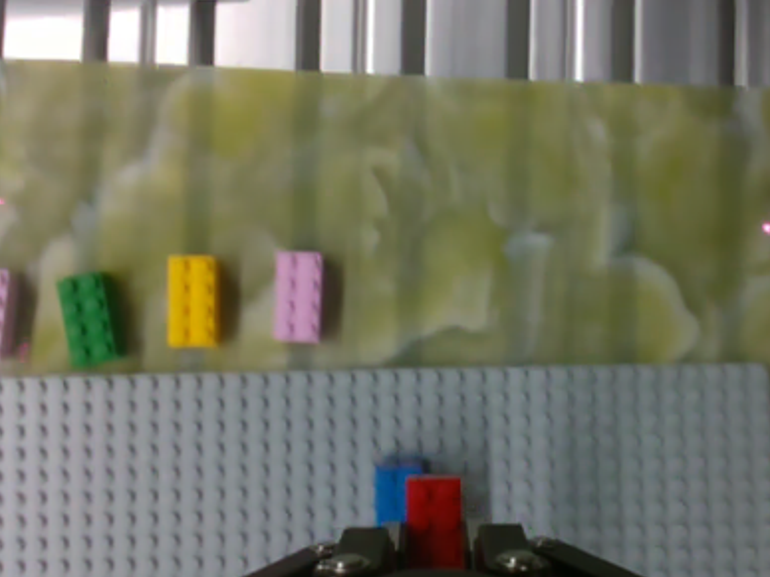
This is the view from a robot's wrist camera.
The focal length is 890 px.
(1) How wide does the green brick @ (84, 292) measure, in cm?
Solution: I'd say 1.7 cm.
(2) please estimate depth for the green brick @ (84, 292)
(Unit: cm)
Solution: Roughly 32.0 cm from the viewpoint.
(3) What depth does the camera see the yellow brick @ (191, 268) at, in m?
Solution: 0.320 m from the camera.
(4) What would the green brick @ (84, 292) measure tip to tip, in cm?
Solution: It's 3.2 cm long.
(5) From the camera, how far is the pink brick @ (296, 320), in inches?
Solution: Roughly 12.6 in from the viewpoint.
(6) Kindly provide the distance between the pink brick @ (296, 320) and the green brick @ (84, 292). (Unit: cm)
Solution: Estimated: 7.6 cm.
